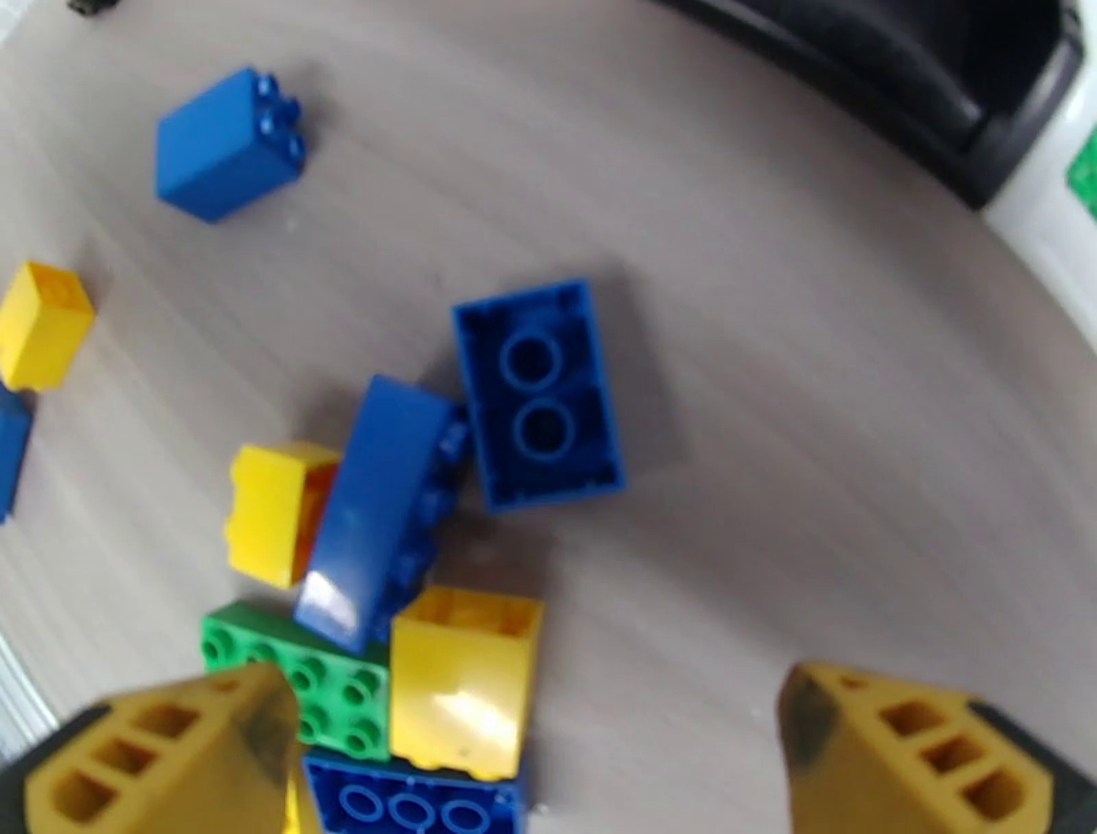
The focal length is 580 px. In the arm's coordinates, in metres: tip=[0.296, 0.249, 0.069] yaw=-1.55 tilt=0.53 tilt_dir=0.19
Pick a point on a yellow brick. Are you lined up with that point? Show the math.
Yellow brick: at (460, 679)
Going straight down, the gripper lands at: (574, 611)
Error right in the image ≈ -0.024 m
Error up in the image ≈ -0.008 m
Image right, in the arm's axes = (cos(yaw), sin(yaw)) = (cos(-1.55), sin(-1.55)) = (0.021, -1.000)
Image up, in the arm's axes = (-sin(yaw), cos(yaw)) = (1.000, 0.021)
Move = error right * image right + error up * image up = -0.024 * (0.021, -1.000) + (-0.008) * (1.000, 0.021) = (-0.009, 0.024) m
Goal = tip + move = (0.296, 0.249) + (-0.009, 0.024) = (0.287, 0.273) m
Distance to move = sqrt((-0.009)^2 + 0.024^2) = 0.026 m
Lined up (within 0.02 m)? 0.026 >= 0.02, so no
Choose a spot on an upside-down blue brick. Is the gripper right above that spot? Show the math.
Upside-down blue brick: at (539, 394)
Going straight down, the gripper lands at: (574, 611)
Error right in the image ≈ -0.007 m
Error up in the image ≈ 0.057 m
Image right, in the arm's axes = (cos(yaw), sin(yaw)) = (cos(-1.55), sin(-1.55)) = (0.021, -1.000)
Image up, in the arm's axes = (-sin(yaw), cos(yaw)) = (1.000, 0.021)
Move = error right * image right + error up * image up = -0.007 * (0.021, -1.000) + 0.057 * (1.000, 0.021) = (0.057, 0.008) m
Goal = tip + move = (0.296, 0.249) + (0.057, 0.008) = (0.353, 0.257) m
Distance to move = sqrt(0.057^2 + 0.008^2) = 0.058 m
Lined up (within 0.02 m)? 0.058 >= 0.02, so no
